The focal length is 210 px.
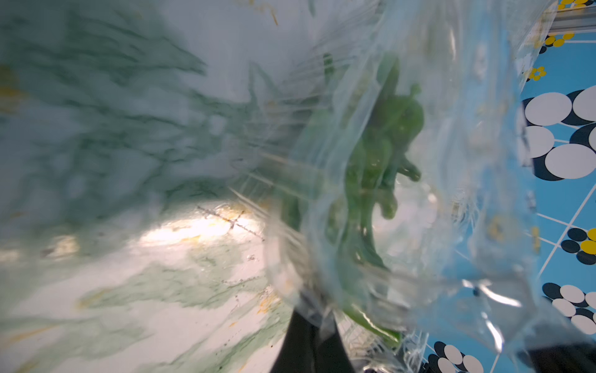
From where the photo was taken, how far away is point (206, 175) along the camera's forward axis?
99 mm

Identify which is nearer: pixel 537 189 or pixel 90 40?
pixel 90 40

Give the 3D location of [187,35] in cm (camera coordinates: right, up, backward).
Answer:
(-4.5, 4.9, -7.8)

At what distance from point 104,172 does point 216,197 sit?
42 millimetres

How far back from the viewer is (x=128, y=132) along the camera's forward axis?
0.076 meters

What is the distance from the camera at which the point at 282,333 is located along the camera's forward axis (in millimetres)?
183

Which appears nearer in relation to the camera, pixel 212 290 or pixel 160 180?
pixel 160 180

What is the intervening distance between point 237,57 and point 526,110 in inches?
30.55

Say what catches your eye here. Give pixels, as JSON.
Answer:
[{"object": "clear box", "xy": [419, 226]}]

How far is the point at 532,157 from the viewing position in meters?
0.537

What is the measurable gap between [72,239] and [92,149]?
3.3 centimetres

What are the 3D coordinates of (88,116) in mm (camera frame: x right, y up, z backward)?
(-72, 19, -69)

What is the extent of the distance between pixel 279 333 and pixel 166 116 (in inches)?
7.21

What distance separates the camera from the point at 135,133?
0.255ft

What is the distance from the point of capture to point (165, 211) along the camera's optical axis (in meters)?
0.092

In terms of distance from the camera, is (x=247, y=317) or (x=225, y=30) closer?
(x=225, y=30)

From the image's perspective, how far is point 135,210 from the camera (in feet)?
0.280

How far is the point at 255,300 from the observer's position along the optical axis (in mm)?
148
